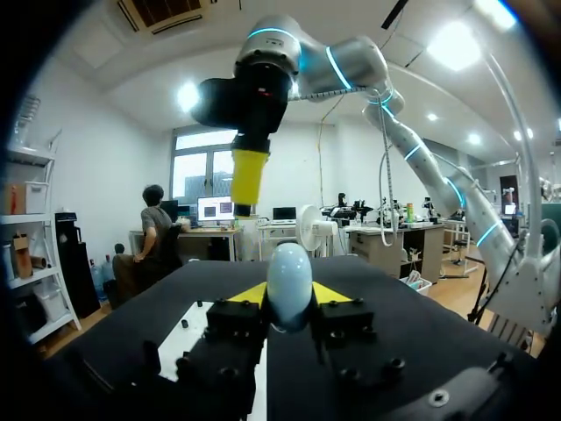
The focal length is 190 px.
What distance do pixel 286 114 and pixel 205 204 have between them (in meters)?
1.83

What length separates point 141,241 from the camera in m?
2.01

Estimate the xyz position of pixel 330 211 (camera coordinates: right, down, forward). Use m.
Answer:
(0.427, -0.026, 1.839)

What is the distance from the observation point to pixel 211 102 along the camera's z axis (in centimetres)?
16.0

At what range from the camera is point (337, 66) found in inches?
8.74

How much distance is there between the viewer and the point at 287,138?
9.285 ft

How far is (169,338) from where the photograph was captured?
190 millimetres

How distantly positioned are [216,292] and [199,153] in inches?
122.77

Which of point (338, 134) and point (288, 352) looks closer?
point (288, 352)

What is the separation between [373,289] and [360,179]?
266.7cm

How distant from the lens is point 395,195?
2.81m

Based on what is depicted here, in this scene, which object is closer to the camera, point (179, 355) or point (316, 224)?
point (179, 355)

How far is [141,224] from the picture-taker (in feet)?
7.05

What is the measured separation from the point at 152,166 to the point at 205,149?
3.344 ft

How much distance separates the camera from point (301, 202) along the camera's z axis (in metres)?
2.84

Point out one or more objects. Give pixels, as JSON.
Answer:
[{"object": "case", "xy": [288, 275]}]

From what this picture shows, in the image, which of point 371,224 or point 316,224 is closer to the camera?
point 316,224

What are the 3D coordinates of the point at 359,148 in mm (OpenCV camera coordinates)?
(1172, -1083, 2749)
